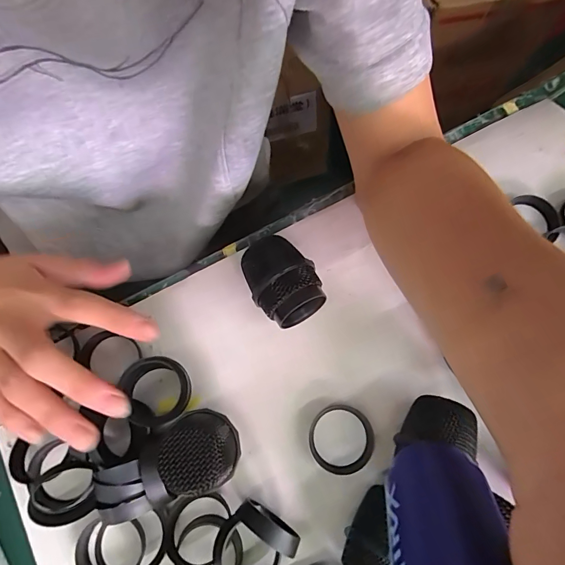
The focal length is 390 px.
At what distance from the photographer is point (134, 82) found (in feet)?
0.966

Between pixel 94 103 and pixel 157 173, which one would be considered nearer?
pixel 94 103

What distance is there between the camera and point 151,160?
1.114ft

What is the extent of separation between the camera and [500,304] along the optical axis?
10.8 cm

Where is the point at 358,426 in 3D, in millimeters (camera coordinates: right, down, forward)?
(54, 103, 277)

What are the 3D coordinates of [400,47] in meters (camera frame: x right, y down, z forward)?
(0.063, -0.125, 0.207)

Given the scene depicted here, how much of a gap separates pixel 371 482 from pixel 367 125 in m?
0.238

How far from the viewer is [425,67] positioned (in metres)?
0.220

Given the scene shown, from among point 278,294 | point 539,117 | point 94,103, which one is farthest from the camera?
point 539,117

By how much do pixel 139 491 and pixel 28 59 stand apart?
0.287 metres

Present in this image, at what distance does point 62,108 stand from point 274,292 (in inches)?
8.39

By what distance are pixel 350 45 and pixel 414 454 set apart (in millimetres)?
194

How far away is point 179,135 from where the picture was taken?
12.86 inches

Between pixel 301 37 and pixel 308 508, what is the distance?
30.1cm

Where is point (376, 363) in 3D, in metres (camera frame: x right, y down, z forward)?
(0.070, 0.060, 0.287)

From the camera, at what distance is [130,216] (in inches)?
15.77

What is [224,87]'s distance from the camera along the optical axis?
10.50 inches

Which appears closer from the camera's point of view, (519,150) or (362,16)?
(362,16)

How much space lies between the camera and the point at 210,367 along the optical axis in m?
0.288

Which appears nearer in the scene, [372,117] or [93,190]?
[372,117]

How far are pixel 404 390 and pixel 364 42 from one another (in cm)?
22.1

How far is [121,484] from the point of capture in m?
0.238

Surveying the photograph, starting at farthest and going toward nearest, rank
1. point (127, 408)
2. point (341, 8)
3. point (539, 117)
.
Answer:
point (539, 117), point (127, 408), point (341, 8)
